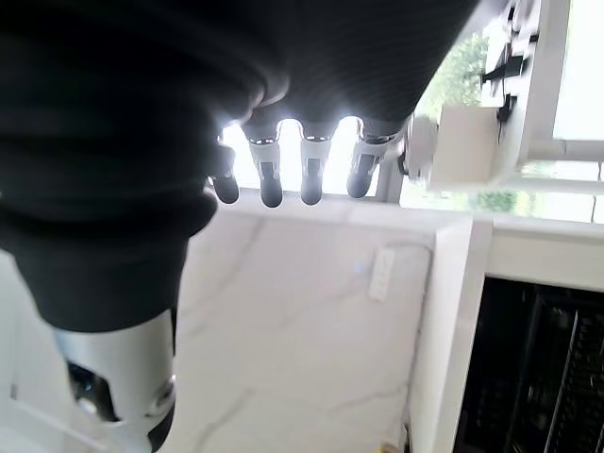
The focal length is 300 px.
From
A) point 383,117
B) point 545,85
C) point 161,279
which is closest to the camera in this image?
point 161,279

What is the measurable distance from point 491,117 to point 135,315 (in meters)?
0.918

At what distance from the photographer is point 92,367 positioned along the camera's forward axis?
0.208 ft

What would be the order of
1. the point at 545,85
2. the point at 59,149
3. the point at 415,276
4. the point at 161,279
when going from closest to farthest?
the point at 59,149 < the point at 161,279 < the point at 545,85 < the point at 415,276

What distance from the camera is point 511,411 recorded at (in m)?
0.637

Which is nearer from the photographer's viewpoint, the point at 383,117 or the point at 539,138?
the point at 383,117

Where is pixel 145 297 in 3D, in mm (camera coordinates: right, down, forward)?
(-30, 12, 63)

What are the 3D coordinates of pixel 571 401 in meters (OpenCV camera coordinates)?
(0.583, 0.325, 0.602)

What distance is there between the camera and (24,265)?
5.6 centimetres

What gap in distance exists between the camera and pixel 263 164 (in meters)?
0.157

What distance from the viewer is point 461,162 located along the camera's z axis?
0.765 metres

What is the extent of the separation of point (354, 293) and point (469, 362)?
605 millimetres

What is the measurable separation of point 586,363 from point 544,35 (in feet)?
2.127

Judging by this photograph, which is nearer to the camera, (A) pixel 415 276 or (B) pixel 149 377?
(B) pixel 149 377

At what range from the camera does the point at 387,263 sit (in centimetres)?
118.6

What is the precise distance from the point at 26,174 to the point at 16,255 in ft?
0.059

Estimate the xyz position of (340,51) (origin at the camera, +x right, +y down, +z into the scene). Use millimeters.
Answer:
(12, -44, 69)

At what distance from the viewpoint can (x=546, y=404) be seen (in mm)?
617

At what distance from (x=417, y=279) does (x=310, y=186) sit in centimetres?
113.6

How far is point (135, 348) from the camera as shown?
66 millimetres

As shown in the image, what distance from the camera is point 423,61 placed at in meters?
0.078

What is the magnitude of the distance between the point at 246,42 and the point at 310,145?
0.073 meters

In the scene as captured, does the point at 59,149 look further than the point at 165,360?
No
